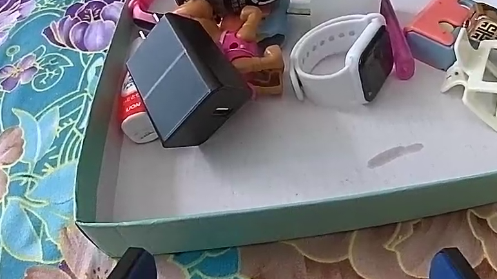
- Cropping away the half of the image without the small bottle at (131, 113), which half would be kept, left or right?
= left
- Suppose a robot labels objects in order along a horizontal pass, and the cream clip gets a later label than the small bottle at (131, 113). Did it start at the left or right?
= left
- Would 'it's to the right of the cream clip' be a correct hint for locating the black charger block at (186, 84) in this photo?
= no
